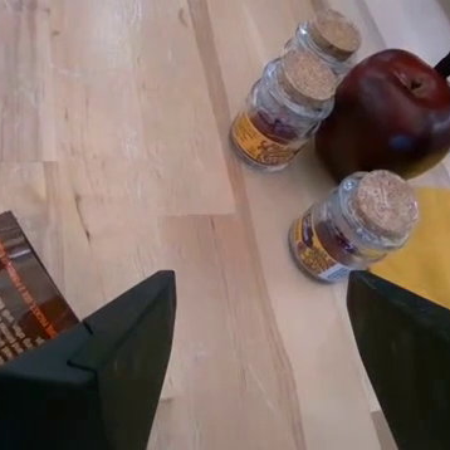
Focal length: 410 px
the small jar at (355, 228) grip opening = 3.7 cm
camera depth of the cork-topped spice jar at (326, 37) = 21.3 cm
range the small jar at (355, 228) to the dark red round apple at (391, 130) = 5.7 cm
